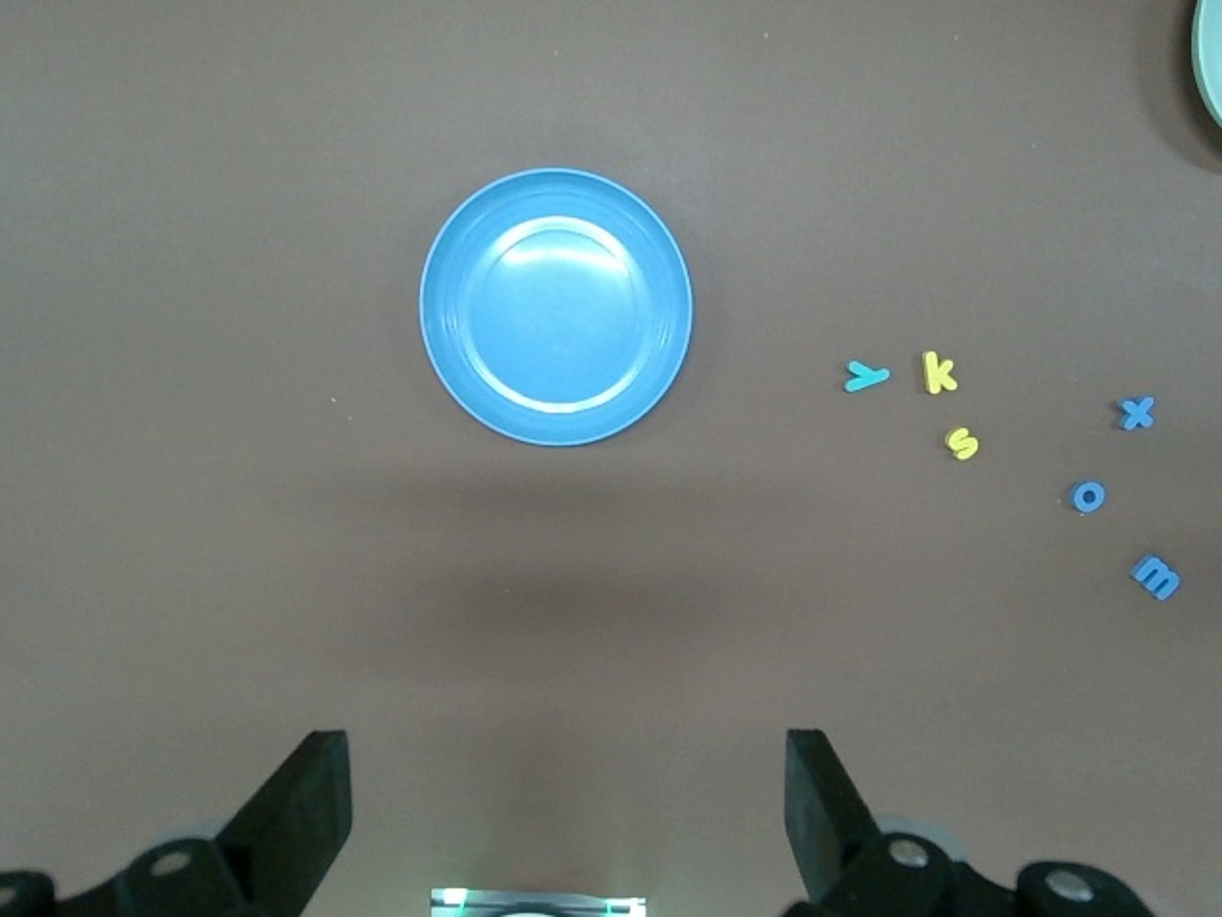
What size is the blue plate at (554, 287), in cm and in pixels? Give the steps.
True size ≈ 19.8 cm
Edges: (556, 169), (556, 444)
Size in pixels = 444 − 169 = 275 px
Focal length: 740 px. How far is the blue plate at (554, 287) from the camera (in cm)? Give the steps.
Distance from the camera = focal length × true size / size in pixels = 740 × 19.8 / 275 = 53.3 cm
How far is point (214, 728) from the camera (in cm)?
62.8
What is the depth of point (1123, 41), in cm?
53.0
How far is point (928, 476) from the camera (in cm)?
59.6
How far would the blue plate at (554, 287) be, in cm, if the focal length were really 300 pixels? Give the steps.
Distance from the camera = focal length × true size / size in pixels = 300 × 19.8 / 275 = 21.6 cm
